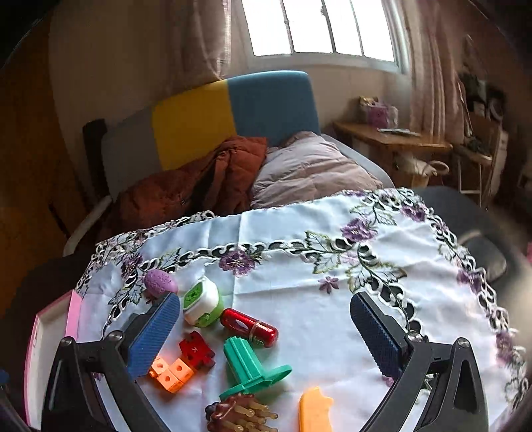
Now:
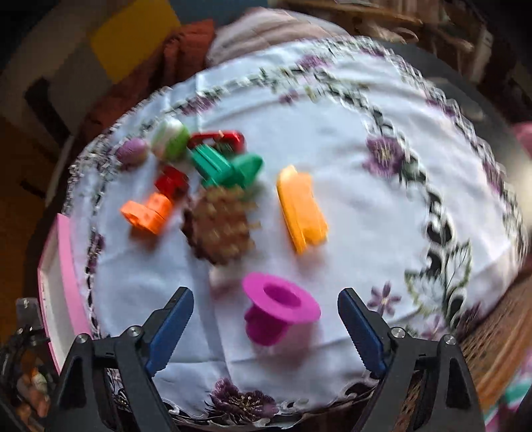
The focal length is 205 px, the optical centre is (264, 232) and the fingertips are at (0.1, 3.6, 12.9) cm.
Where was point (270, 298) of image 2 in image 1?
out of view
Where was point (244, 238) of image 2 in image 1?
out of view
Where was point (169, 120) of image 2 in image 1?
[205, 283]
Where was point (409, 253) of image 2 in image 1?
out of view
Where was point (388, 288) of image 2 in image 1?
out of view
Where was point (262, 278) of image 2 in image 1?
out of view
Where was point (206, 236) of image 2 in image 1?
out of view
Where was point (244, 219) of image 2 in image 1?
[264, 425]
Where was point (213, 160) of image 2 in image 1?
[245, 361]
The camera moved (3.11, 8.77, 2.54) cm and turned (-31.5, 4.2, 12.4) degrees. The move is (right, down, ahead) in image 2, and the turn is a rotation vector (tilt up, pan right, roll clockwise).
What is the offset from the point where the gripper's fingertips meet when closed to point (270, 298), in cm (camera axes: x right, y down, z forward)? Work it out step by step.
Same point in image 1: out of view, so can't triangulate
Estimated depth ≈ 12.5 cm
Right of the camera ≈ 0.4 cm
Down from the camera ≈ 4.2 cm
Offset = (right, down, depth) - fingertips = (0.4, 4.2, 12.5) - (0.1, 3.6, 12.9) = (0.3, 0.6, -0.4) cm
Between the fingers? yes
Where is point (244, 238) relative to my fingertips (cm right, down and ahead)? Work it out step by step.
Same point in image 1: out of view, so can't triangulate
Estimated depth ≈ 15.7 cm
Right of the camera = (x - centre x) × depth / focal length = (244 - 264) × 15.7 / 205 = -1.5 cm
Down from the camera = (y - centre y) × depth / focal length = (238 - 232) × 15.7 / 205 = 0.5 cm
Offset = (right, down, depth) - fingertips = (-1.5, 0.5, 15.7) - (0.1, 3.6, 12.9) = (-1.6, -3.1, 2.8) cm
Between the fingers? no
